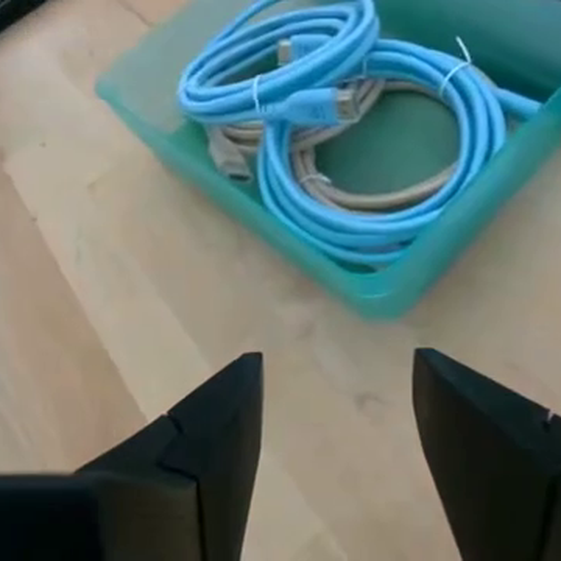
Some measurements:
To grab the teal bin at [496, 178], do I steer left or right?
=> Right, as far as I can tell.
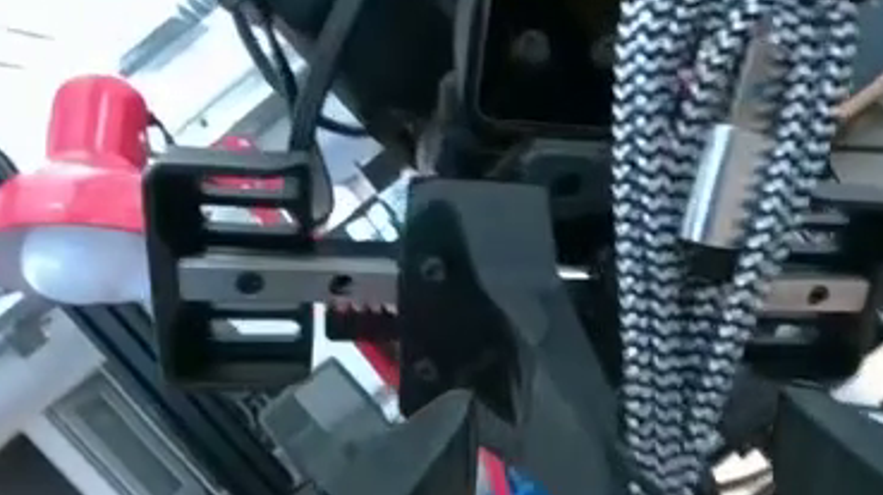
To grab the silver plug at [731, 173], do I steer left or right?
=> Right, as far as I can tell.
